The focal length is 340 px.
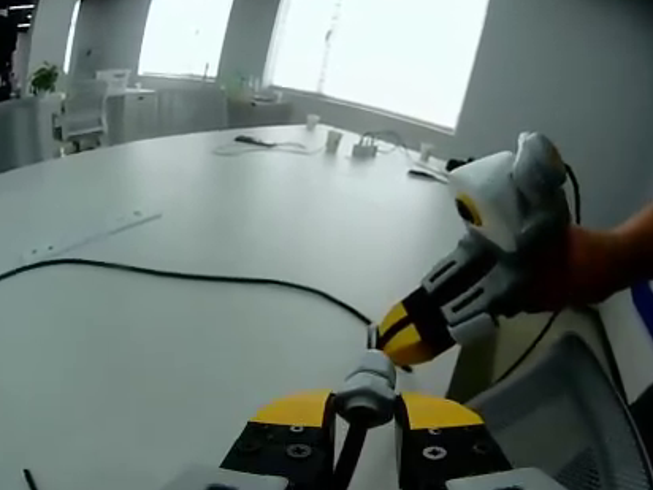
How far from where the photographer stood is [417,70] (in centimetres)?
231.3

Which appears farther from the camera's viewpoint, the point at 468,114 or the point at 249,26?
the point at 249,26

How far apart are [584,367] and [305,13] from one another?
3.314 m

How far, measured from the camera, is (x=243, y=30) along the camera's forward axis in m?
2.871

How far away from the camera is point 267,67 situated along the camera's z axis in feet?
9.444

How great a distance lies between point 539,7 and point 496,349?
240.5cm

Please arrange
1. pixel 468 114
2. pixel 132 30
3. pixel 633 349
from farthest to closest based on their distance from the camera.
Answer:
pixel 132 30, pixel 468 114, pixel 633 349

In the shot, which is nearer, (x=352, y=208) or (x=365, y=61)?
(x=352, y=208)

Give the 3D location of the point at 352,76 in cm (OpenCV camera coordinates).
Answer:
(19.3, -142.5, 259.2)

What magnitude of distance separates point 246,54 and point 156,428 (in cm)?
346.6

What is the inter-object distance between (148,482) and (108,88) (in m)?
3.737

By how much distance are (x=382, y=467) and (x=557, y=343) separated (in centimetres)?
19.0

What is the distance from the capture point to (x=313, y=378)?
0.344 meters

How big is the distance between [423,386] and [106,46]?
655.3 cm

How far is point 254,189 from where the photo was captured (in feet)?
2.720

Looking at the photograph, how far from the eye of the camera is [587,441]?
0.491 feet

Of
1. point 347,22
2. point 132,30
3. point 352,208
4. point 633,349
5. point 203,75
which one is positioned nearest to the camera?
point 352,208

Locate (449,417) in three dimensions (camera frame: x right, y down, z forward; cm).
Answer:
(3.5, 5.1, 8.4)

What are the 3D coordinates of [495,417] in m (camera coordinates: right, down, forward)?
(0.151, 0.160, 0.250)

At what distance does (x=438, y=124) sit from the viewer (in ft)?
7.786

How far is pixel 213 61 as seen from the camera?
316.9cm

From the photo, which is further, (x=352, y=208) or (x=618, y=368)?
(x=618, y=368)

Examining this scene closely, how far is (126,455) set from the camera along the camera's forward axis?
0.209 m
